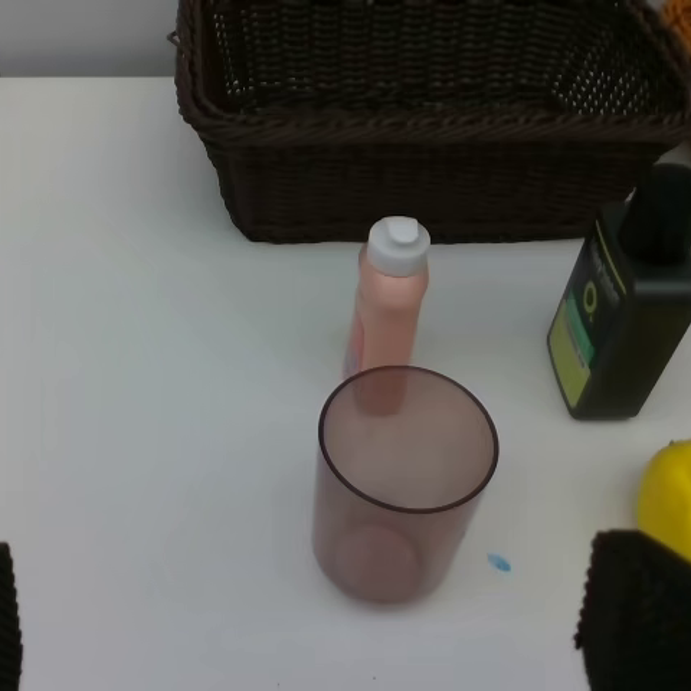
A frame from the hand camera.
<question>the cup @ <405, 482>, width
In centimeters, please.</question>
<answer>About 6.5 cm</answer>
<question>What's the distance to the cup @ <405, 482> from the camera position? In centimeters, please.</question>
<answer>About 37.8 cm</answer>
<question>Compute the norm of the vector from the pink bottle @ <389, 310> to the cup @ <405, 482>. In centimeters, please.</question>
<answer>About 8.0 cm</answer>
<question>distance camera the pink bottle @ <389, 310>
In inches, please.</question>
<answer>About 15.8 in</answer>
